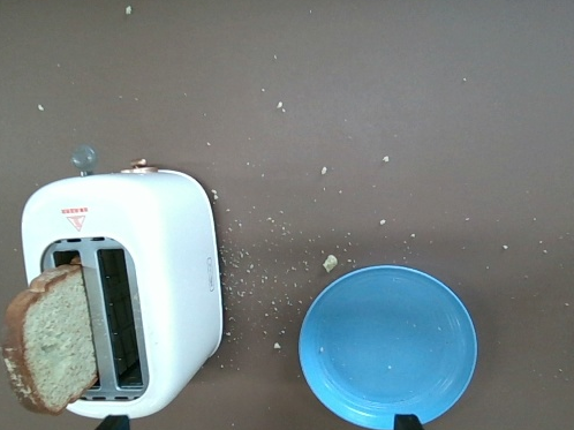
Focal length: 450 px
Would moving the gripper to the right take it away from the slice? yes
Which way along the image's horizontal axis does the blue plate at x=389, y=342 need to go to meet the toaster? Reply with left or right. left
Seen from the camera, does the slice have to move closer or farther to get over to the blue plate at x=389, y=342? farther
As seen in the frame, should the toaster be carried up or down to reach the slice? down
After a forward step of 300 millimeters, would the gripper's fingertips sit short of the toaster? no
